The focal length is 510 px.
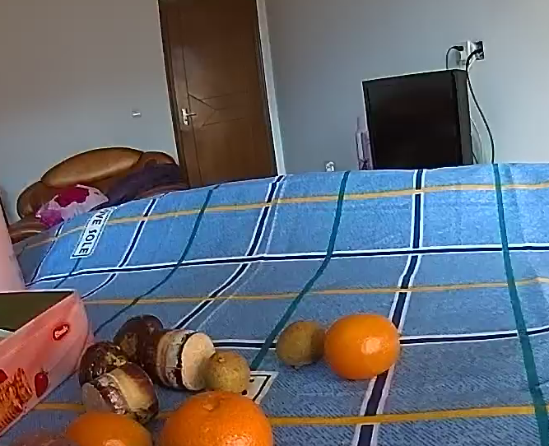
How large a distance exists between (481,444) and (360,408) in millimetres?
63

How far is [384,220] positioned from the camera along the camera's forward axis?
1.535 ft

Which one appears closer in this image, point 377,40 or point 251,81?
point 377,40

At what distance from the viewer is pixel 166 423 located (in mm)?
194

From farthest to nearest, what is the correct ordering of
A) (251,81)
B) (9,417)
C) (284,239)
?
(251,81), (284,239), (9,417)

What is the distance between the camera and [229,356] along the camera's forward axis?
26.0cm

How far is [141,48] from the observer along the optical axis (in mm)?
4209

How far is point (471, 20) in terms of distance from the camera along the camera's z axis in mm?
1668

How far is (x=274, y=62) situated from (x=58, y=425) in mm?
4523

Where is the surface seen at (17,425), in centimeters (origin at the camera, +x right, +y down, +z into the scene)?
(-16.4, 11.4, 26.5)

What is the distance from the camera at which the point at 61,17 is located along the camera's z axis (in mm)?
3954

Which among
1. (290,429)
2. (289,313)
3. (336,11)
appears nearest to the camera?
(290,429)

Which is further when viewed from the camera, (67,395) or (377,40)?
(377,40)

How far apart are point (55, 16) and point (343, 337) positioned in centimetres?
462.9

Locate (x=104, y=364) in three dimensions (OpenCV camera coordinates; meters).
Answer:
(-0.096, 0.074, 0.262)

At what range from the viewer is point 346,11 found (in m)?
2.746

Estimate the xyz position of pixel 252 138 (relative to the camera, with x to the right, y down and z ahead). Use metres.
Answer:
(-0.220, -0.785, 4.682)

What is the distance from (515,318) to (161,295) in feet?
0.964

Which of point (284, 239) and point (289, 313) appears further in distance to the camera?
point (284, 239)

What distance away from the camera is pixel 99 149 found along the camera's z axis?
13.926 feet

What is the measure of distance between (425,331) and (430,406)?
0.261 feet

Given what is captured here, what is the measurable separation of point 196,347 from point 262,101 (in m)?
4.528

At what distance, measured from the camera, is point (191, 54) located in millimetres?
4385
